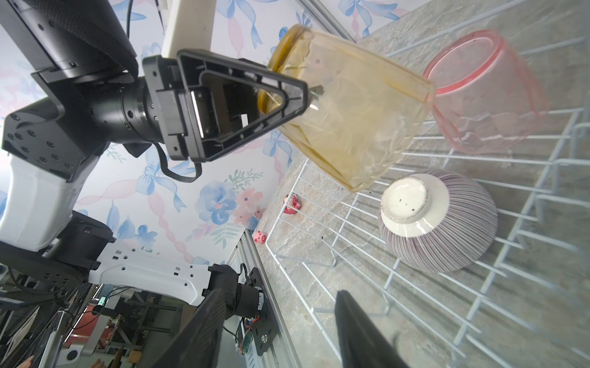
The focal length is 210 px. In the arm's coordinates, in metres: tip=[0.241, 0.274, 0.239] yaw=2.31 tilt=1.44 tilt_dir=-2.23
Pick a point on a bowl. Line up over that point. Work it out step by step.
Bowl: pixel (437, 219)
Going straight down, the gripper lands: below the image
Error right in the image ≈ 0.055 m
Error up in the image ≈ 0.088 m
Image right, in the arm's axes = (cos(yaw), sin(yaw)) = (cos(2.31), sin(2.31)) = (-0.674, 0.739)
Image up, in the arm's axes = (-sin(yaw), cos(yaw)) = (-0.739, -0.674)
Move = error right × image right + error up × image up = 0.055 × (-0.674, 0.739) + 0.088 × (-0.739, -0.674) = (-0.102, -0.019) m
Goal = tip + move = (0.241, 0.274) + (-0.102, -0.019) = (0.139, 0.255) m
Length of the move = √((-0.102)² + (-0.019)²) = 0.104 m
Lined up already (within 0.02 m)? 0.104 ≥ 0.02, so no
